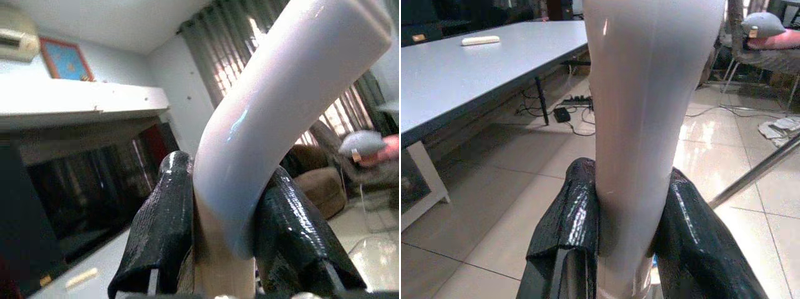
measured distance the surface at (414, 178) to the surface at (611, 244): 1212 mm.
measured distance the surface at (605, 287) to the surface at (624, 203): 40 mm.
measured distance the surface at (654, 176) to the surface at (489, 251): 1017 mm.
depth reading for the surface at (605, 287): 87 mm.
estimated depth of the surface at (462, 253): 914 mm.
